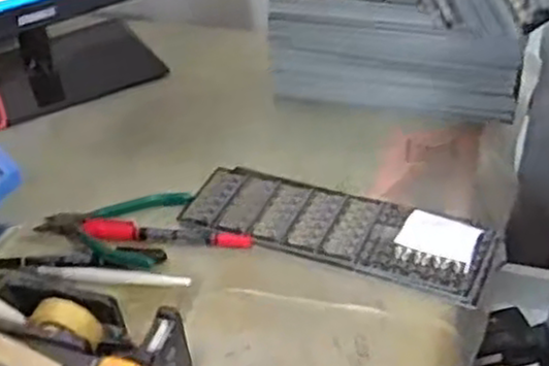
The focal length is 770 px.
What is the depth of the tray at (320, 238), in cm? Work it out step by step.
Edge pixels: (200, 187), (489, 273)
Actual size ≈ 23.6 cm
Size in pixels = sqrt((489 - 200)^2 + (273 - 187)^2) = 302 px
Depth = focal length * actual size / size in pixels = 770 * 23.6 / 302 = 60.2 cm
